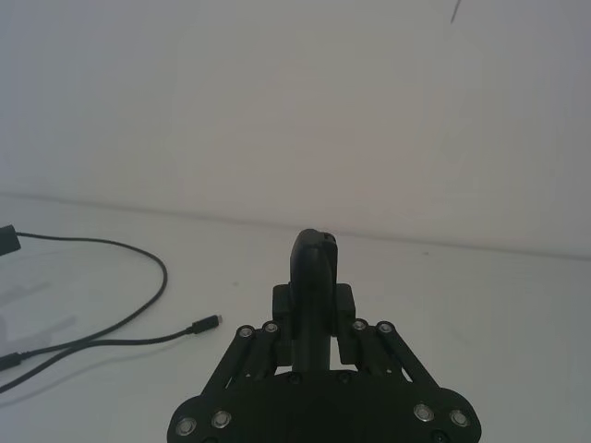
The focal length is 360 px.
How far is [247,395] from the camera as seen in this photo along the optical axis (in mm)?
109

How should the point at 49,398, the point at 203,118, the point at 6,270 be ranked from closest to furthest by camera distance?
the point at 49,398
the point at 6,270
the point at 203,118

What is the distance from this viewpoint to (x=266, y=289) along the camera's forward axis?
45.7 centimetres

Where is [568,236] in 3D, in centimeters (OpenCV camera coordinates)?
(41.7, 2.3, 55.3)

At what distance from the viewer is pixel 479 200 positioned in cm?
55.2

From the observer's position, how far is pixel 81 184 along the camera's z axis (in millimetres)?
698

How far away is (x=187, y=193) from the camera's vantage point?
660mm

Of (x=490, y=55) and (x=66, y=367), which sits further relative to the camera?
(x=490, y=55)

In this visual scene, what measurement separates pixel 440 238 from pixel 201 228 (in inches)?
15.38

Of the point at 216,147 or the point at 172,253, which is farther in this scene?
the point at 216,147

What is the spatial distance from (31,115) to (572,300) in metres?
0.903

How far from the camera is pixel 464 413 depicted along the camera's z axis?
0.100 m

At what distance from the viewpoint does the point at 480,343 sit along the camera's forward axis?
38.3cm

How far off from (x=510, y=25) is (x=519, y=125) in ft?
0.420

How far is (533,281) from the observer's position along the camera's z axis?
1.597 ft

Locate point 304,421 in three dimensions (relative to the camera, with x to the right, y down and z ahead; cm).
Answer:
(0.2, 5.5, 9.9)

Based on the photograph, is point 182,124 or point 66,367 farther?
point 182,124

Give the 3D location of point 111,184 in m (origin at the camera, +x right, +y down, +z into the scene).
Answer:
(-0.353, -0.071, 0.685)

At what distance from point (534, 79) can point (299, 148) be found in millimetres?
329

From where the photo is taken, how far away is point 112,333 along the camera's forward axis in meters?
0.379

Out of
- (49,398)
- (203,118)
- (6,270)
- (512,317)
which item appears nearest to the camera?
(49,398)

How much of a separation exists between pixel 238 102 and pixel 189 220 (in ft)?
0.690

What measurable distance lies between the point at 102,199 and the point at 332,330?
0.678m
